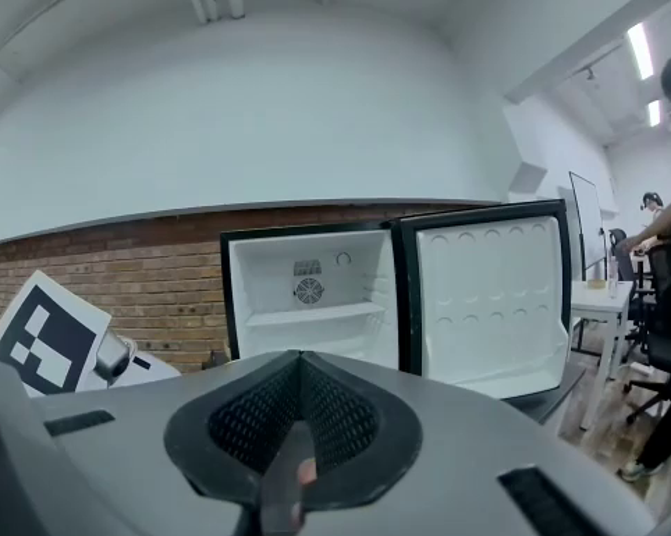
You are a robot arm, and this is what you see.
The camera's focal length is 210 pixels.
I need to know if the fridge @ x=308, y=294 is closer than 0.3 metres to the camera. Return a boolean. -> false
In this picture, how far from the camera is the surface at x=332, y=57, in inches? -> 35.7 inches
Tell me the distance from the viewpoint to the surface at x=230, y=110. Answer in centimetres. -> 76.9 centimetres
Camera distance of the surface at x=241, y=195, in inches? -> 31.8 inches
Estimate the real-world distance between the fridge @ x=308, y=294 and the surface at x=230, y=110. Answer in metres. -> 0.941 metres
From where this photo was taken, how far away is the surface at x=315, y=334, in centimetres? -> 70.4 centimetres
